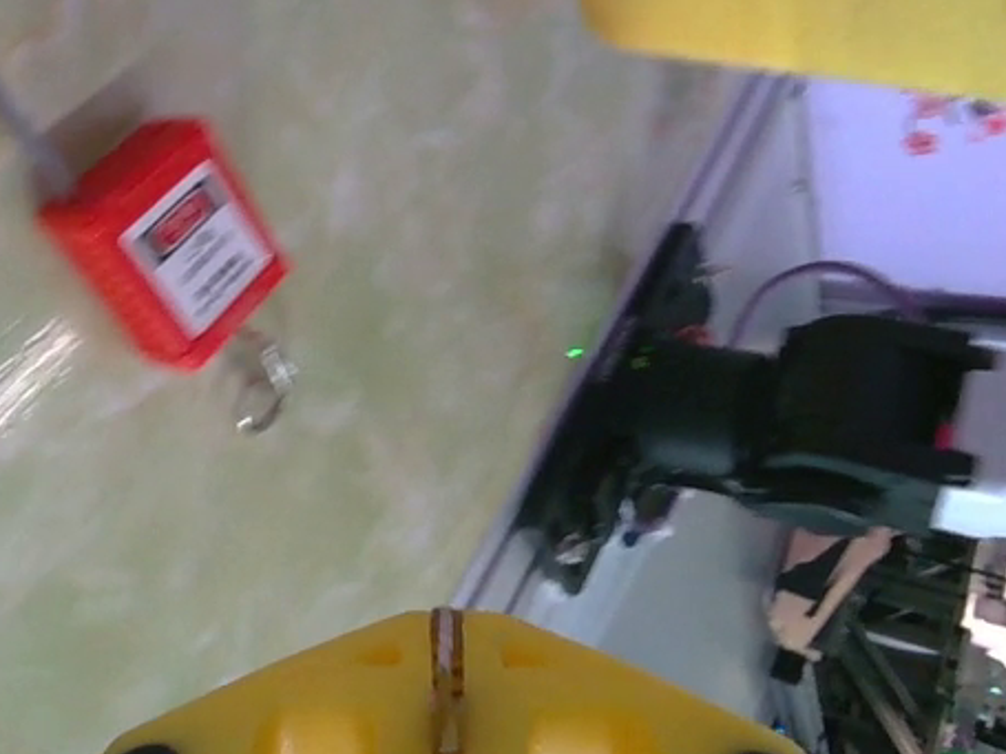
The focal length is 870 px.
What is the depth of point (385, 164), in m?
0.274
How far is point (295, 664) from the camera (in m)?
0.077
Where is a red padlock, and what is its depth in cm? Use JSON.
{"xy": [162, 226], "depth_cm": 18.8}
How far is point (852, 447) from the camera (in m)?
0.333
